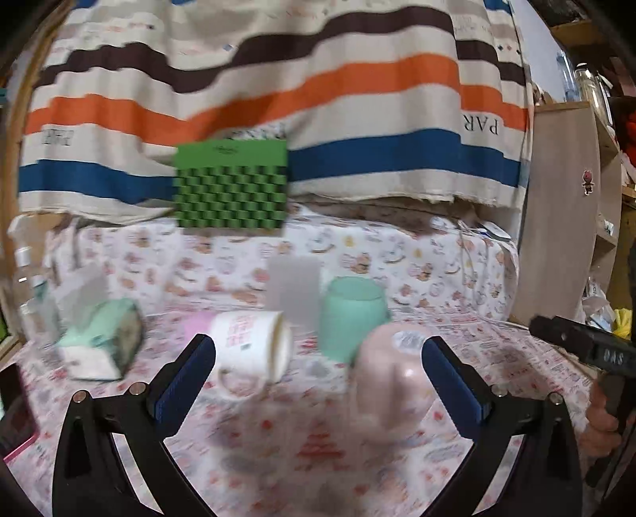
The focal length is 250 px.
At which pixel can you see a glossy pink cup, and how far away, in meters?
(393,381), 0.156 meters

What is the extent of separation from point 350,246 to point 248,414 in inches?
11.46

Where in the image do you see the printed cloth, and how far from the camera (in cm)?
(318, 457), 16.1 cm

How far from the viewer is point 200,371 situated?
8.6cm

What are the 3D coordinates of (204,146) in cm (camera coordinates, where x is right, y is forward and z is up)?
(-16.3, 29.8, 17.3)

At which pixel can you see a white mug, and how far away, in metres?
(250, 350), 0.217 metres

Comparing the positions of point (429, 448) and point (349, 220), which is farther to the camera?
point (349, 220)

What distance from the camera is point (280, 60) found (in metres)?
0.33

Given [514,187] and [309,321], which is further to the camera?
[514,187]

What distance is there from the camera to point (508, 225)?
0.46 m

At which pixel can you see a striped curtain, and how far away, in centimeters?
[278,87], 36.9 centimeters

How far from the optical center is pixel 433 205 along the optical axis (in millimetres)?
523

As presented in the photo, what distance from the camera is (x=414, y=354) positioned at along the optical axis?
0.17 metres

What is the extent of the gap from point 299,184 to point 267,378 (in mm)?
346

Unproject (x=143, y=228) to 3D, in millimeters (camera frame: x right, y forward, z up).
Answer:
(-307, 351, 67)

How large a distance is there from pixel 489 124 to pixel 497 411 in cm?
51.7

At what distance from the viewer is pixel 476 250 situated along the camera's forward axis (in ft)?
1.39

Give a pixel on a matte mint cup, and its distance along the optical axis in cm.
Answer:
(350, 313), 27.7 cm

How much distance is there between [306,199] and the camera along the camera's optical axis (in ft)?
1.55

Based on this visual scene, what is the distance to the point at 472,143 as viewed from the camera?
37.8 centimetres

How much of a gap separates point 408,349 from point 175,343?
0.966 ft

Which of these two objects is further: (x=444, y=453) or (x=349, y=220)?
(x=349, y=220)
